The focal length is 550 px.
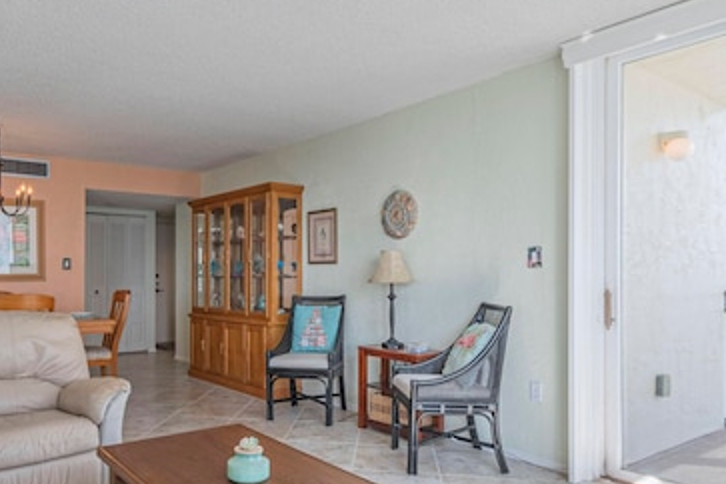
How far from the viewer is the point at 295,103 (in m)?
4.21

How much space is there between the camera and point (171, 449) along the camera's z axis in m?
1.89

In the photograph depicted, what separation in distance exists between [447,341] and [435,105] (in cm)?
171

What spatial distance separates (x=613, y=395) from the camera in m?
3.32

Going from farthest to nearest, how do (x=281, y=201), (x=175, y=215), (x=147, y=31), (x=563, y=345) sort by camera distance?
1. (x=175, y=215)
2. (x=281, y=201)
3. (x=563, y=345)
4. (x=147, y=31)

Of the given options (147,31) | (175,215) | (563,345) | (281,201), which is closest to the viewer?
(147,31)

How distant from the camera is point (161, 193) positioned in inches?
252

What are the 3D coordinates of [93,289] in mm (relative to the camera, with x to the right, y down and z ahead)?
(-3935, 681, 7478)

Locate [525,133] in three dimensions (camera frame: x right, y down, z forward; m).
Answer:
(0.95, -0.65, 3.67)

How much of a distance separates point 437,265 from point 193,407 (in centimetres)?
239

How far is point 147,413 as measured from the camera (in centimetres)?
426

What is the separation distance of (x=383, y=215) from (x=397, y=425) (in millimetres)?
1696

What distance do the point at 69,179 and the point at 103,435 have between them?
4029 millimetres

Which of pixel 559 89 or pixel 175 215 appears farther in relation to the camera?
pixel 175 215

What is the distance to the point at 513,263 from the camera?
3.69 m

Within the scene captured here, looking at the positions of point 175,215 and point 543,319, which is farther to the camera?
point 175,215

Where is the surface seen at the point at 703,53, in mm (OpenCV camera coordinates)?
(1934, -1081, 3693)

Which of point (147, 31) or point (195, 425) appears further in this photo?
point (195, 425)

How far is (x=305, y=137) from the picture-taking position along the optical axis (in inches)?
207

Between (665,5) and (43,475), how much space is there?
12.1ft

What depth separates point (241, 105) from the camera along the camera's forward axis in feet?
13.7

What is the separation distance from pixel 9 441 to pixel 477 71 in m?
3.35

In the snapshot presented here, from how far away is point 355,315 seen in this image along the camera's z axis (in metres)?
4.78
